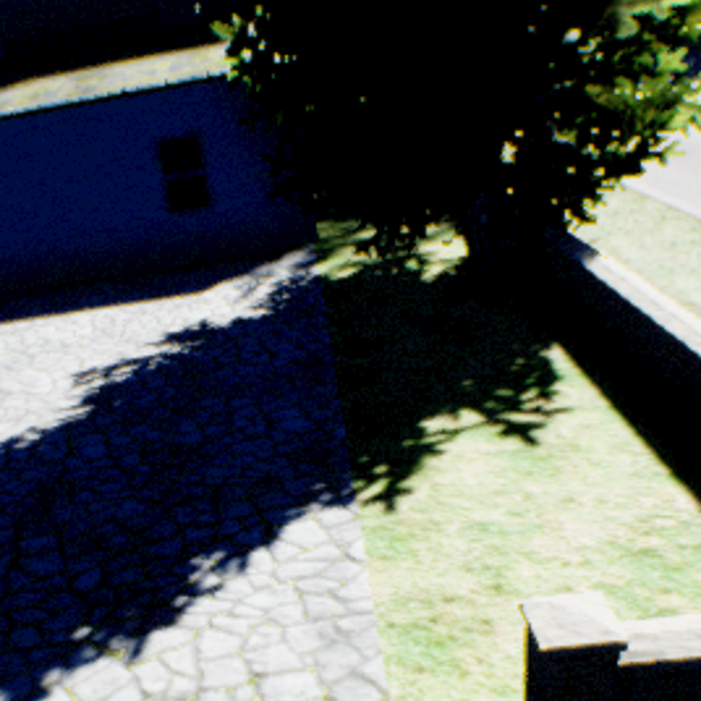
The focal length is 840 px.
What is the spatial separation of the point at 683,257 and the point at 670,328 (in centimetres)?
521

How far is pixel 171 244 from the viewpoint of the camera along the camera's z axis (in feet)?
61.4

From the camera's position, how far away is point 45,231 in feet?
60.3

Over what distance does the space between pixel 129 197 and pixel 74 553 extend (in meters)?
12.1

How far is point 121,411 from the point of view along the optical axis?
1100 cm

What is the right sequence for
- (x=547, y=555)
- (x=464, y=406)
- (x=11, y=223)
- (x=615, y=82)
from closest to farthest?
(x=547, y=555) → (x=464, y=406) → (x=615, y=82) → (x=11, y=223)

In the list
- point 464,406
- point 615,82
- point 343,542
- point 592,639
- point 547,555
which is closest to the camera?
point 592,639

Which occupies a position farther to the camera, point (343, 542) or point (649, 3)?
point (649, 3)

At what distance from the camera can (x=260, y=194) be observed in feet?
61.0

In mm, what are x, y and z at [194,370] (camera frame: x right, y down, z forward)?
(-2289, 312, 12234)

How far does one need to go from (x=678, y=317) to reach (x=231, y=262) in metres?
10.8

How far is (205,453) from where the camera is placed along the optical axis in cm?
947

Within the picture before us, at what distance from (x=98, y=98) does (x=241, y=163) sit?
3.11 m

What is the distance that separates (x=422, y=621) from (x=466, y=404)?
4115 mm

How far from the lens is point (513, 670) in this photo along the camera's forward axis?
222 inches

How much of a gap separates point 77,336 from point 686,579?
36.6ft

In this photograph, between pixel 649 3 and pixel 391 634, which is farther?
pixel 649 3

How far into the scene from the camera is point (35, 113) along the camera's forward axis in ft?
57.8

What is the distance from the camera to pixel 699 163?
2119 cm

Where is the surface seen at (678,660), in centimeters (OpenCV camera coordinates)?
(177, 169, 457)

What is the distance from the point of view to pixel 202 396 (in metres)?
11.2

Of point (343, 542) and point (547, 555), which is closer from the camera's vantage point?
point (547, 555)

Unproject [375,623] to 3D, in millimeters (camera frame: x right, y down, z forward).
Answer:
(198, 2093, 6235)
